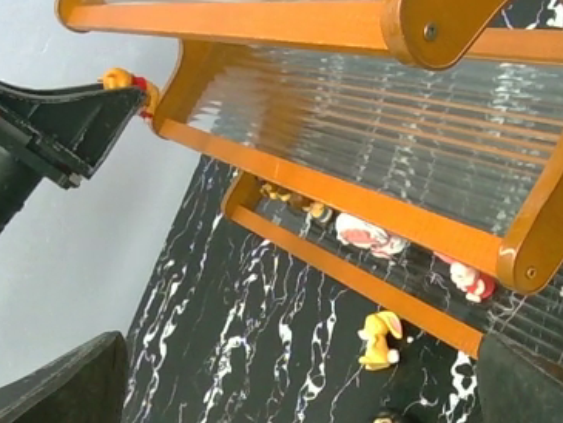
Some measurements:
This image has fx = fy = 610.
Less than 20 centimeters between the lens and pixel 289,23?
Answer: No
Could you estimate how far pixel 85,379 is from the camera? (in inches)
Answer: About 4.7 inches
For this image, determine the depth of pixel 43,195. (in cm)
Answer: About 82.8 centimeters
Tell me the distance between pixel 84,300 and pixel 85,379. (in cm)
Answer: About 78.4 centimeters
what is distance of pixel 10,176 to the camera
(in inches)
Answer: About 18.3 inches
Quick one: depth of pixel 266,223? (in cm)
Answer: About 69.4 centimeters
